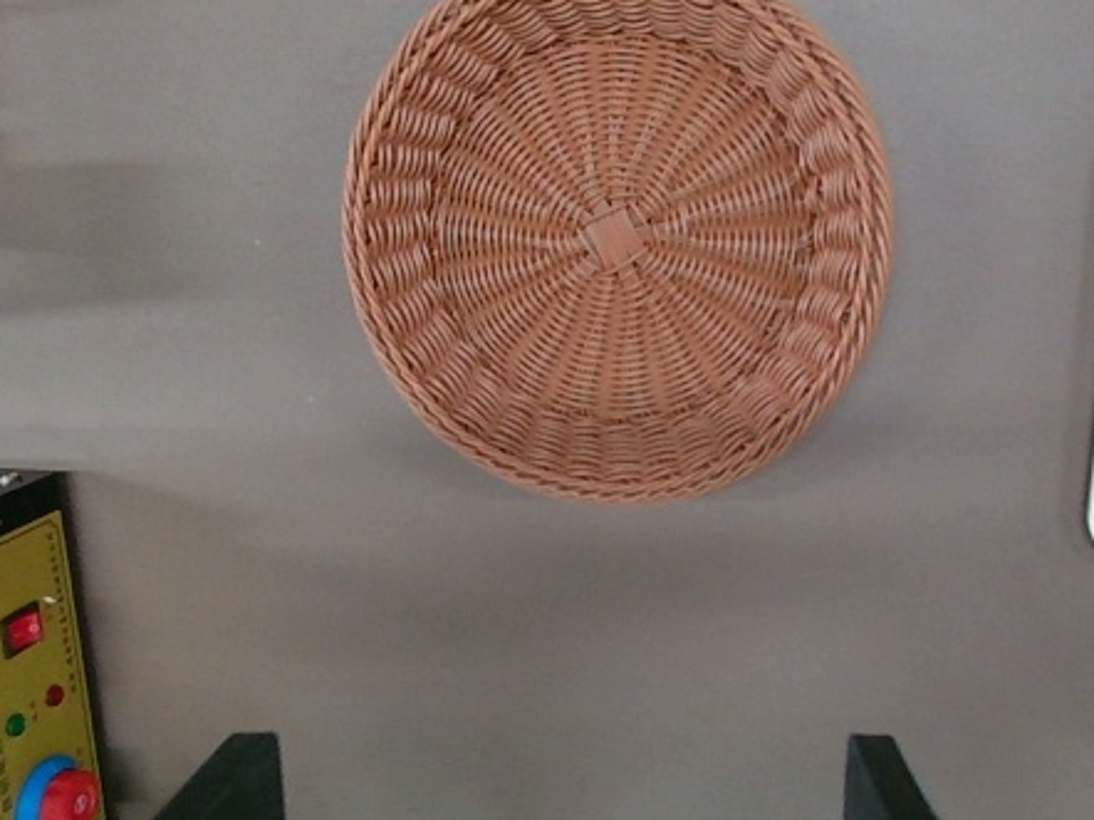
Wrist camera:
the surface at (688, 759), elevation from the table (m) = 0.000
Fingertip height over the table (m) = 0.426
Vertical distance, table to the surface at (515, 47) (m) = 0.023
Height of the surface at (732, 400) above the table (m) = 0.019
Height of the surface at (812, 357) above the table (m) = 0.037
